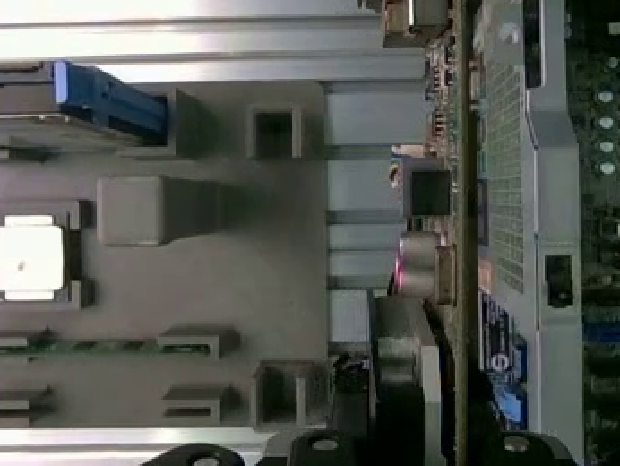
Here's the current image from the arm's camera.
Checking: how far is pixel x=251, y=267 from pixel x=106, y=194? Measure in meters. Roughly 0.151 m
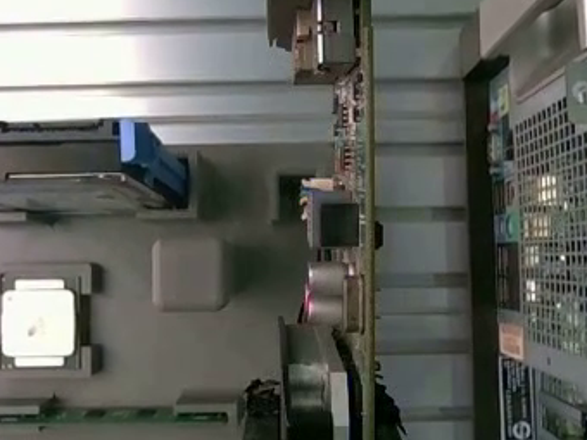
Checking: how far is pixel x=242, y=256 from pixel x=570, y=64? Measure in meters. Roughly 0.216 m
